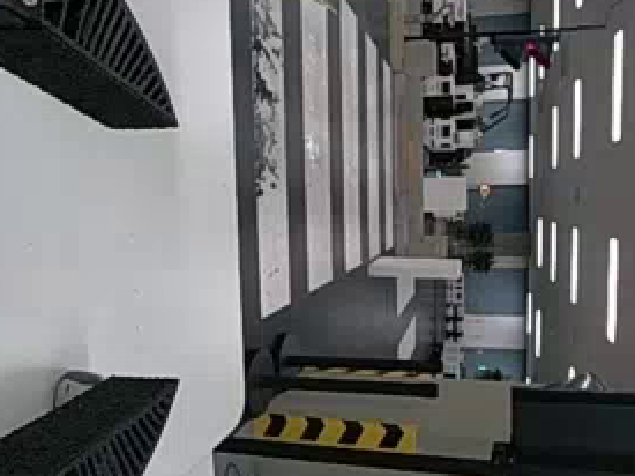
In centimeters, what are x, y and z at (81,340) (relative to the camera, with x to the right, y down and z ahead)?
(-19.1, 8.4, 42.0)

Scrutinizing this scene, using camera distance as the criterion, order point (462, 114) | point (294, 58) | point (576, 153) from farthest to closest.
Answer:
point (462, 114) → point (576, 153) → point (294, 58)

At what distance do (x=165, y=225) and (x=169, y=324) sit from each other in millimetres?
104

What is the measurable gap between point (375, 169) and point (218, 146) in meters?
4.741

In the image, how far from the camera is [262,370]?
2.474 meters

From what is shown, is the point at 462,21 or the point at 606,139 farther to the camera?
the point at 462,21

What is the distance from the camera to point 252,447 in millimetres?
1597

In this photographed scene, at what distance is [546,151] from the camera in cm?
1082.3

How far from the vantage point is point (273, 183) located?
8.893 feet

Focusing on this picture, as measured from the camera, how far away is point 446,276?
16.347 feet

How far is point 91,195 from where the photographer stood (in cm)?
43.3

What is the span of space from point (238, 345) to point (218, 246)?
14.5 cm

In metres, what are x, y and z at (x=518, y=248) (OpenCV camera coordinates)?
(5.043, 0.259, 12.243)

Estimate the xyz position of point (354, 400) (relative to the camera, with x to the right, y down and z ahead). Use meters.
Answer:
(0.197, 0.859, 2.616)

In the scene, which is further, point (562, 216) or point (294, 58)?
point (562, 216)

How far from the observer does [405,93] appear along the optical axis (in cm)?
707.1

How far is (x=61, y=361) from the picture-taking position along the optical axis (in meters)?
0.399

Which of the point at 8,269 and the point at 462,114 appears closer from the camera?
the point at 8,269

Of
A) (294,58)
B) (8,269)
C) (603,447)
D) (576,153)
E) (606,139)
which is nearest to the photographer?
(8,269)

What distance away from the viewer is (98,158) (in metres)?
0.442

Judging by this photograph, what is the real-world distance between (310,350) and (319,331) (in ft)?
0.696

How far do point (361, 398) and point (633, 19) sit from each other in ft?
16.611

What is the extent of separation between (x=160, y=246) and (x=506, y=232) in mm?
12750
